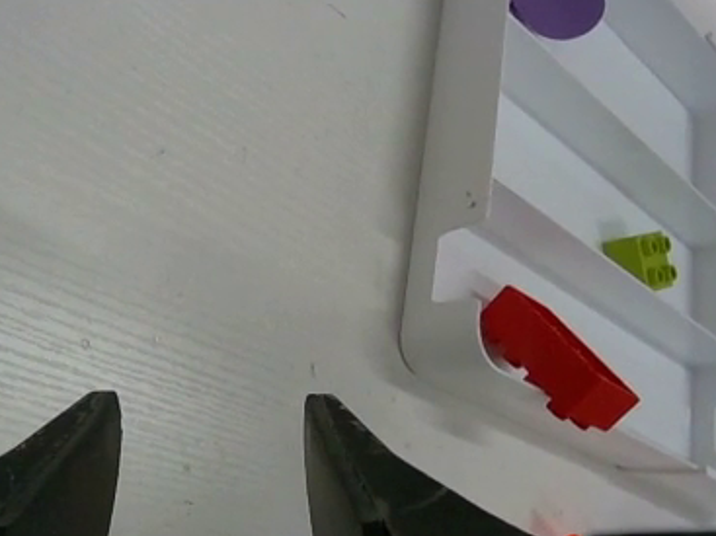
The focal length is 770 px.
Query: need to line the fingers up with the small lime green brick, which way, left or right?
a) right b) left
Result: a
